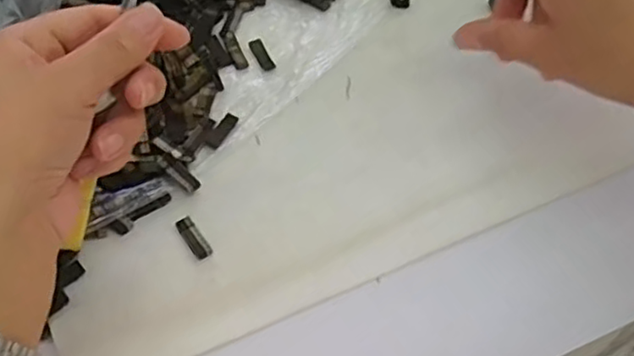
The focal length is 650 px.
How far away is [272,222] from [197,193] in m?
0.05

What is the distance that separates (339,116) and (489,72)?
103 millimetres

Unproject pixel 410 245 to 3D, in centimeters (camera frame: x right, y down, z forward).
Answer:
(5.3, 3.9, 37.6)

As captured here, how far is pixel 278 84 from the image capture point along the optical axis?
0.44 m

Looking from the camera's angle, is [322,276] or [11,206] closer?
[11,206]

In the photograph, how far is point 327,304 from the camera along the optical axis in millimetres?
355

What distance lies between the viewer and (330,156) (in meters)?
0.41

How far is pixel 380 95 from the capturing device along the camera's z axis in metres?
0.44

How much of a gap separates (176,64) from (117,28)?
126 millimetres

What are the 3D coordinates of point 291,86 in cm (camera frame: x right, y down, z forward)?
(-1.8, -6.1, 44.1)

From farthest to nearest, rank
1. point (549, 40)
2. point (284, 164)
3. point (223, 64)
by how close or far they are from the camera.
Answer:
point (223, 64)
point (284, 164)
point (549, 40)

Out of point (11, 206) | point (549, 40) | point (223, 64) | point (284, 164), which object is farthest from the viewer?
point (223, 64)

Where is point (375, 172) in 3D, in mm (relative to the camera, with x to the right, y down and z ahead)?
(35, -3, 401)

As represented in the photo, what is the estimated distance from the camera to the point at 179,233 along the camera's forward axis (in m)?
0.37

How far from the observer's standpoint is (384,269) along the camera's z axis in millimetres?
364

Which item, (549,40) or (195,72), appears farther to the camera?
(195,72)

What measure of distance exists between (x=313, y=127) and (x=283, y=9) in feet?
0.36

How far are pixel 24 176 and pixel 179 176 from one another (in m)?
0.13

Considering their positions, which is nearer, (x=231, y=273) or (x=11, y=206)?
(x=11, y=206)

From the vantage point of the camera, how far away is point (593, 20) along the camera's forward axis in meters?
0.34

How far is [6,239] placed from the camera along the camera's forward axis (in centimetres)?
25.8

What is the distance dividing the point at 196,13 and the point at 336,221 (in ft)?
0.62

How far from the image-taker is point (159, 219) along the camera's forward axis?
378mm
